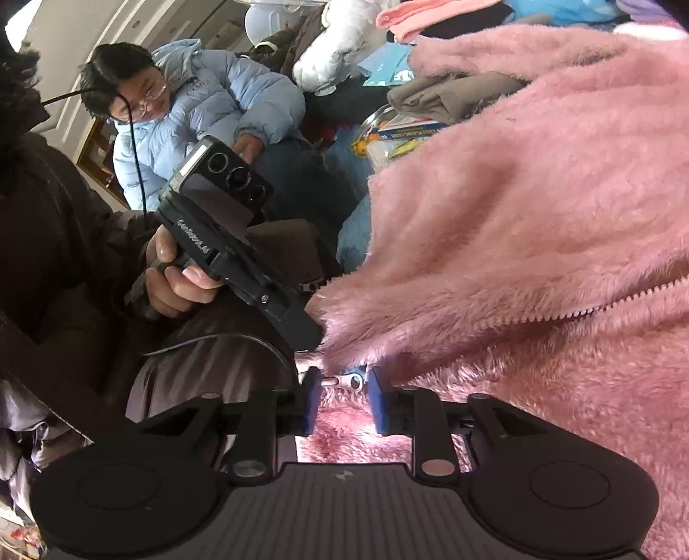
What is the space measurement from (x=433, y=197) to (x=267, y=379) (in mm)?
171

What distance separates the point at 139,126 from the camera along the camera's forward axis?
0.553m

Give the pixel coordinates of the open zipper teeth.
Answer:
[639, 295]

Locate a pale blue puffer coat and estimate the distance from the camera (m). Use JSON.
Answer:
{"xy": [206, 107], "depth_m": 0.603}

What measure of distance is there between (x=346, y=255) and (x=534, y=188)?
22.7cm

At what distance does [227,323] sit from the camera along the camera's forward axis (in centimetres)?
23.0

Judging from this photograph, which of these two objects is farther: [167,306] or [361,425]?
[167,306]

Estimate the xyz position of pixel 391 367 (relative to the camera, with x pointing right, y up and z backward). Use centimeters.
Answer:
(2.3, -3.3, -15.2)

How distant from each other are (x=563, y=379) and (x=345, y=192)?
20.15 inches

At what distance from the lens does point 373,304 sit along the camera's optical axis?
0.157 m

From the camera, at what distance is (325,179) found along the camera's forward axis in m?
0.552

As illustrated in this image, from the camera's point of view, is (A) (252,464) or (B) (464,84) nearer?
(A) (252,464)

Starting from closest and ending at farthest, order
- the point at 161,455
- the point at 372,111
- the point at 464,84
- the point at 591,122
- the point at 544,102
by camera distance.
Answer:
the point at 161,455
the point at 591,122
the point at 544,102
the point at 464,84
the point at 372,111

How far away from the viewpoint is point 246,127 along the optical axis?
0.584 metres

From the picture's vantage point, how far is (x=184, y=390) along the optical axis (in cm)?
20.2

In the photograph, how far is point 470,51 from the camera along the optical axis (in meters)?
0.305

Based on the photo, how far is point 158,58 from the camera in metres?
0.502

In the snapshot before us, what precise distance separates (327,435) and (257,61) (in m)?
0.982

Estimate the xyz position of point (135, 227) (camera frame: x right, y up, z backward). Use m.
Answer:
(-0.247, 0.086, -0.311)
